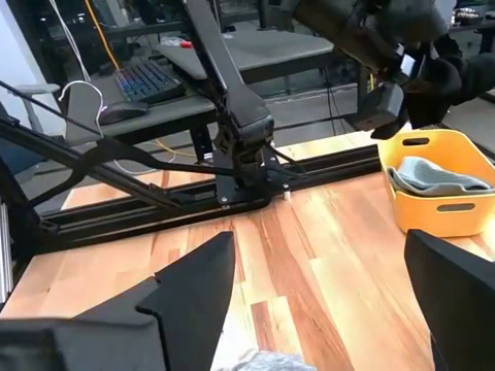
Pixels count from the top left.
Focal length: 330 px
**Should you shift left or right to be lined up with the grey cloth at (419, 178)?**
right

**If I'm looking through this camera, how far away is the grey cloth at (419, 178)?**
roughly 50.7cm

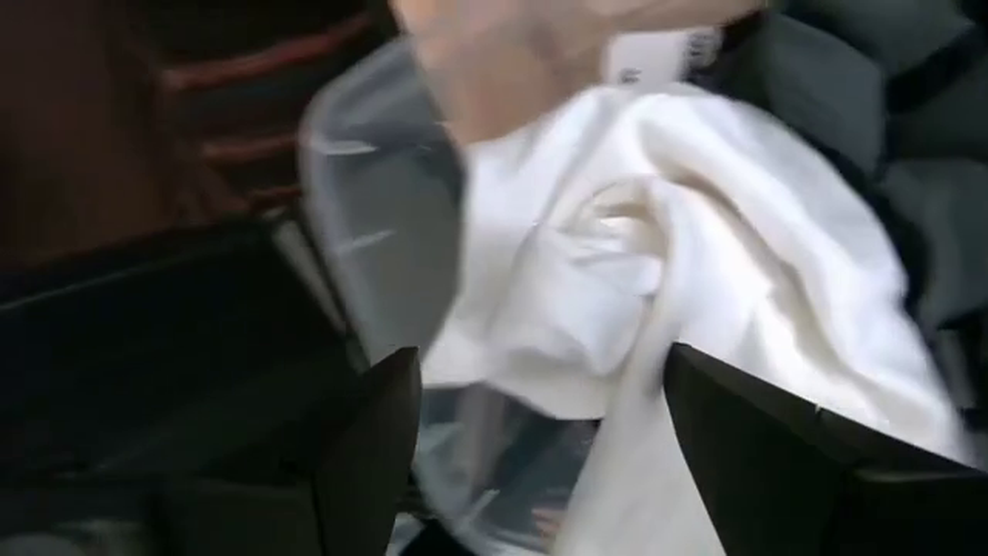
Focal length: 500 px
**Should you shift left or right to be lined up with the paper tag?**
right

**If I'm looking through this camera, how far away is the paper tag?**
roughly 14.3cm

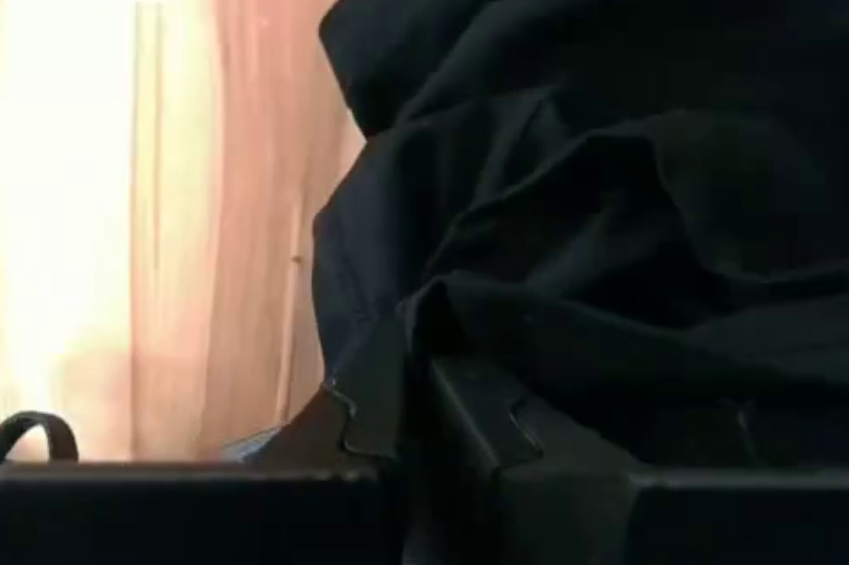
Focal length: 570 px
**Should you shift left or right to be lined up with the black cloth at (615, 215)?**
right

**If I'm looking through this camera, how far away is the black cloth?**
roughly 11.7cm

